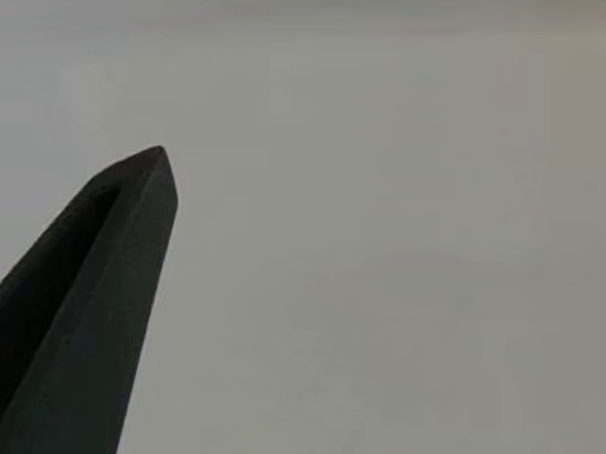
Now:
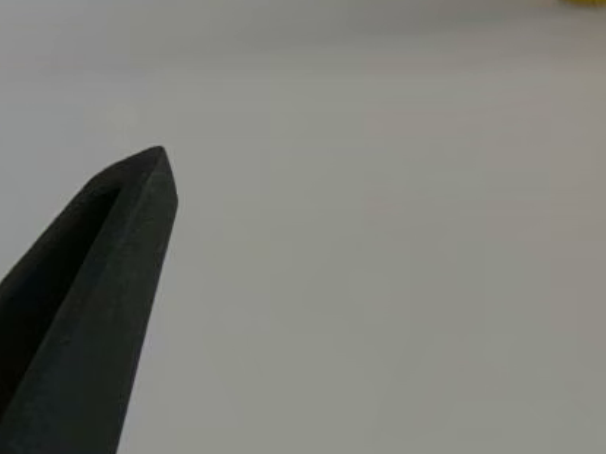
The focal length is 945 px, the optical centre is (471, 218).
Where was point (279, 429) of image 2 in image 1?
[244, 386]
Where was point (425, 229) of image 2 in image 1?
[399, 189]
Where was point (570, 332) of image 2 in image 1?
[549, 285]
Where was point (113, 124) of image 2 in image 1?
[79, 94]
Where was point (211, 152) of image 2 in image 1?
[179, 119]
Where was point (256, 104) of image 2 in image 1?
[227, 73]
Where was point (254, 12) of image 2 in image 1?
out of view
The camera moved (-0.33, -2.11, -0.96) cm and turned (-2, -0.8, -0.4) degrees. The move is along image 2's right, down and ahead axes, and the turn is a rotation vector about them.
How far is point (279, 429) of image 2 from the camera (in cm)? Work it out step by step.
Match in image 1: (244, 386)
Lens distortion: small
Without the rotation = (244, 386) rotated by (2, 0.8, 0.4) degrees = (258, 350)
Disparity in y = 350 - 429 = -79 px
Pixels from centre = 350 - 218 = 132 px
Depth = (focal length * move down - pixels from centre * move ahead) / disparity = (945 * (-2.11) - 132 * (-0.96)) / (-79) = (-1993.95 - (-126.72)) / (-79) = -1867.23 / (-79) = 23.6 cm
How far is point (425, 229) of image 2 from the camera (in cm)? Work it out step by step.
Match in image 1: (399, 189)
Lens distortion: small
Without the rotation = (399, 189) rotated by (2, 0.8, 0.4) degrees = (412, 156)
Disparity in y = 156 - 229 = -73 px
Pixels from centre = 156 - 218 = -62 px
Depth = (focal length * move down - pixels from centre * move ahead) / disparity = (945 * (-2.11) - (-62) * (-0.96)) / (-73) = (-1993.95 - 59.52) / (-73) = -2053.47 / (-73) = 28.1 cm
